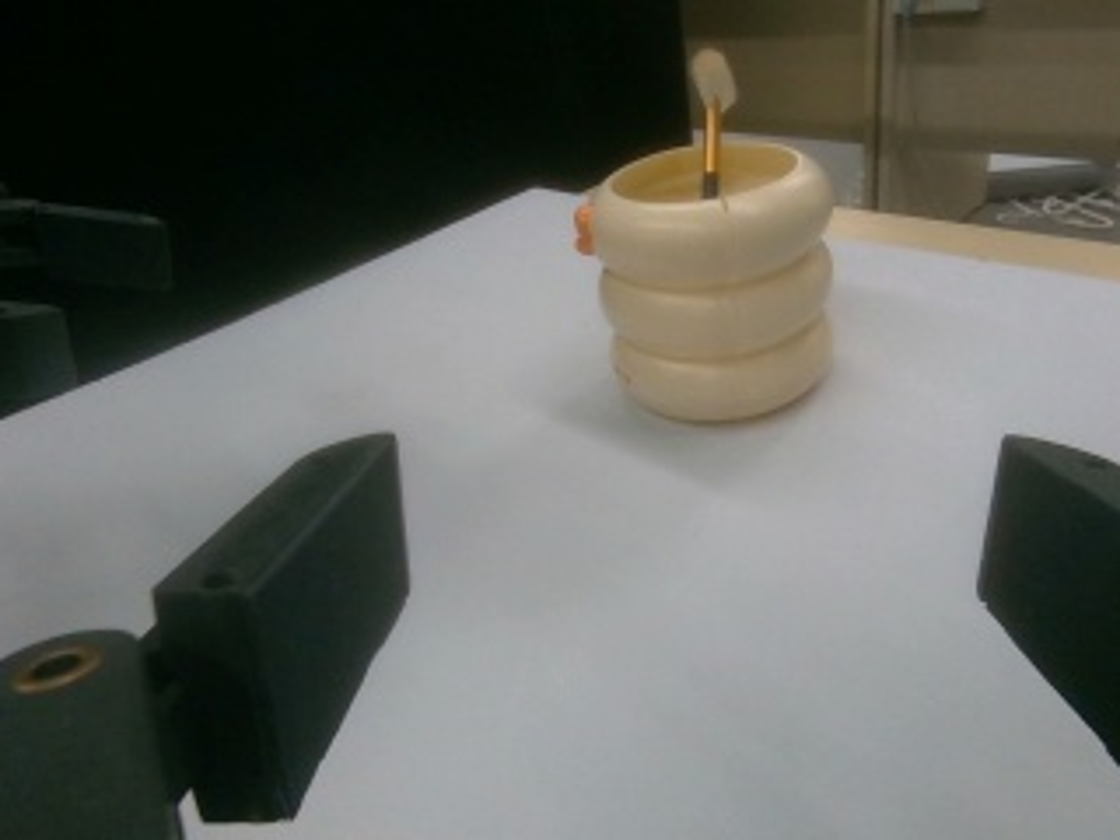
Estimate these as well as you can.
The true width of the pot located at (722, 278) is 10 cm.
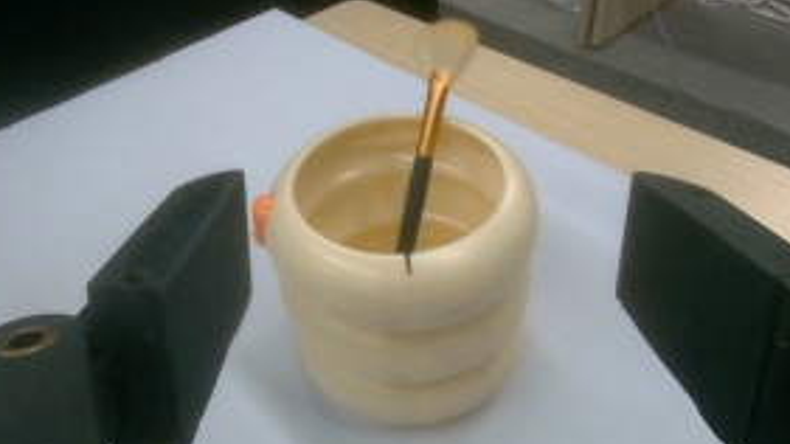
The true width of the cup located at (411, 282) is 9 cm.
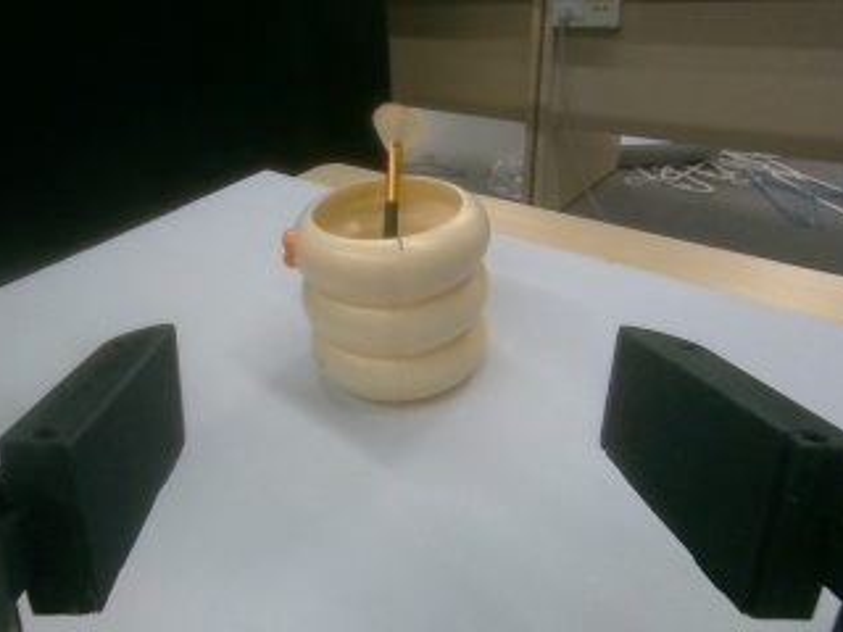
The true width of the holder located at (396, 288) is 10 cm.
